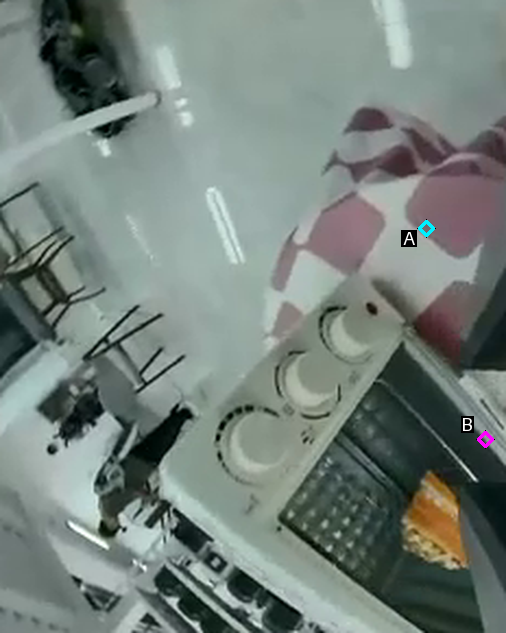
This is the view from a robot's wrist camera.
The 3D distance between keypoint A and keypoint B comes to 0.225 m.
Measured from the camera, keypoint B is 0.281 m away.
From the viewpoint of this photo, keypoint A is 0.273 m away.
